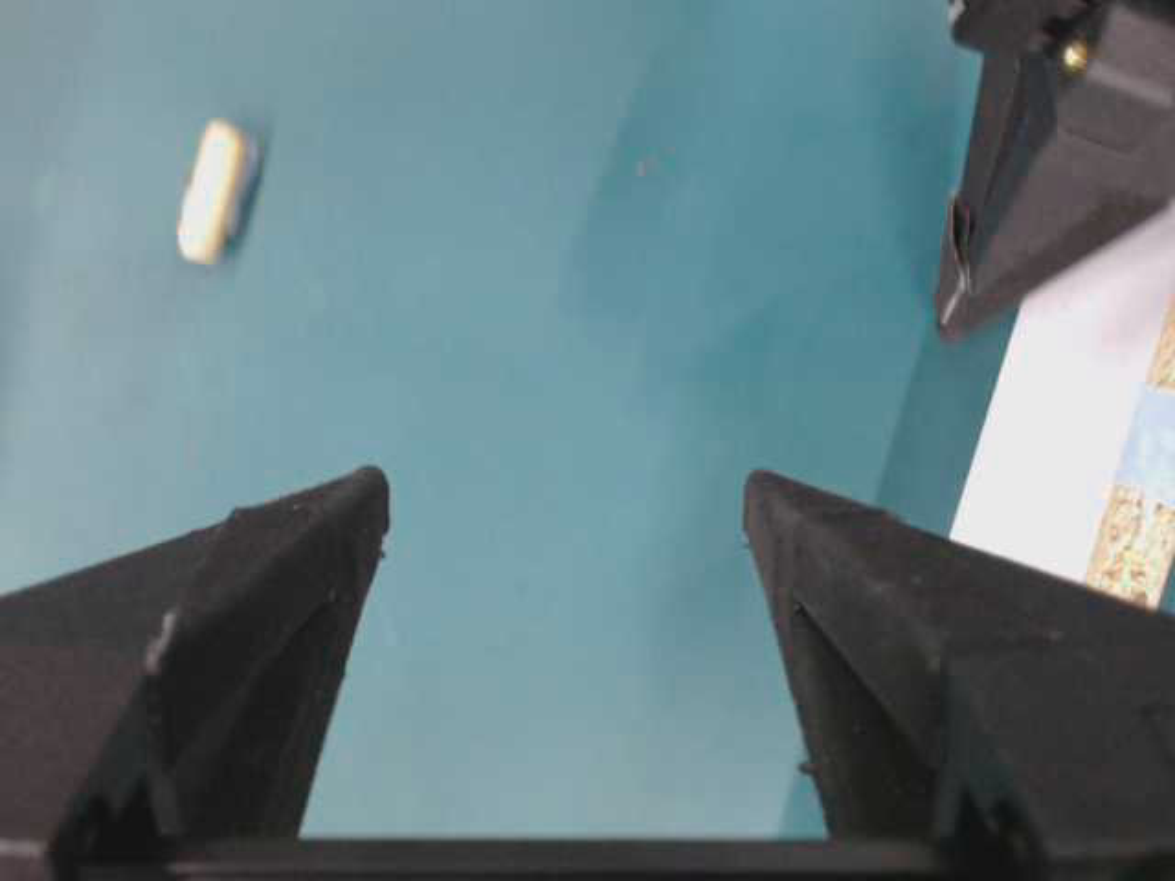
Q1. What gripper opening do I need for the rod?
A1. 0.013 metres.

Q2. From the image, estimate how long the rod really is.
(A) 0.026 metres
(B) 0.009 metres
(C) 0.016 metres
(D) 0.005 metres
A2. (A) 0.026 metres

